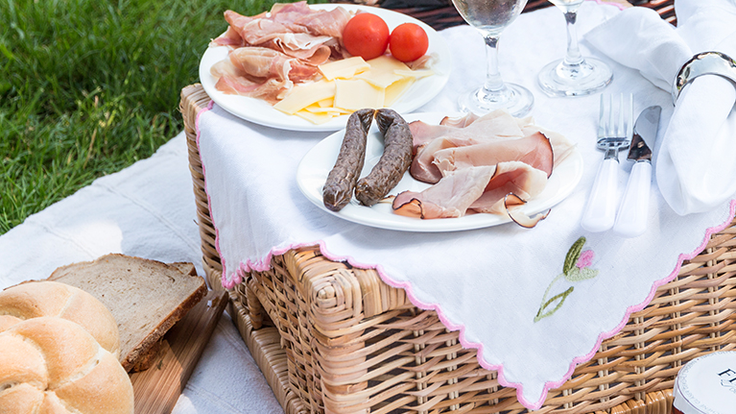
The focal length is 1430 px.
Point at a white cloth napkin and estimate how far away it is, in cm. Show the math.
Location: (489, 256)
Opposite edges: (211, 208), (729, 223)
Apparent size = √((729 − 211)² + (223 − 208)²) = 518 px
Real size ≈ 34.4 cm
Depth = focal length × real size ÷ apparent size = 1430 × 34.4 ÷ 518 = 95.0 cm
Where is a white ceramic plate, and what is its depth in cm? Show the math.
Location: (394, 221)
Opposite edges: (296, 179), (571, 192)
Apparent size = √((571 − 296)² + (192 − 179)²) = 275 px
Real size ≈ 18.2 cm
Depth = focal length × real size ÷ apparent size = 1430 × 18.2 ÷ 275 = 94.6 cm
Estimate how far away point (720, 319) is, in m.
1.027
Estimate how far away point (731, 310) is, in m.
1.033
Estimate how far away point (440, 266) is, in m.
0.904
